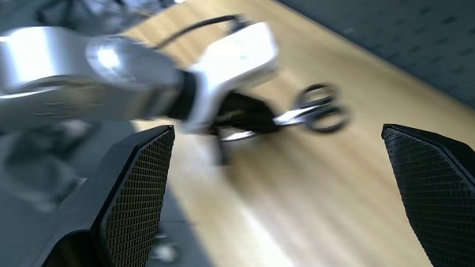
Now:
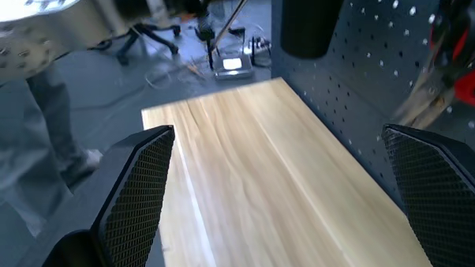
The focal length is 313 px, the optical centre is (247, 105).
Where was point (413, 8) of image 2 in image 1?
out of view
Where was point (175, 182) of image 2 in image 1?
hidden
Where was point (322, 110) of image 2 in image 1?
out of view
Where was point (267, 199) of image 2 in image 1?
hidden
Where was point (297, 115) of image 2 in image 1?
[253, 5]
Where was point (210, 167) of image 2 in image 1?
hidden
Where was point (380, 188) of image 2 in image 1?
[349, 44]
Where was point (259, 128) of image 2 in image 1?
[218, 28]
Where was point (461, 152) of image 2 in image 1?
on the gripper
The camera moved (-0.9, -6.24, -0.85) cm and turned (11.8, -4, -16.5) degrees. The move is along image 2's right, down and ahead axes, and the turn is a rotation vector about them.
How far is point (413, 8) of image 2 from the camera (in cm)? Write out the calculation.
In image 1: out of view, so can't triangulate
Depth by eye: about 29.5 cm
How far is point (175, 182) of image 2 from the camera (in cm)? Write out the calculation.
In image 1: hidden, so can't triangulate
Depth by eye: about 43.6 cm
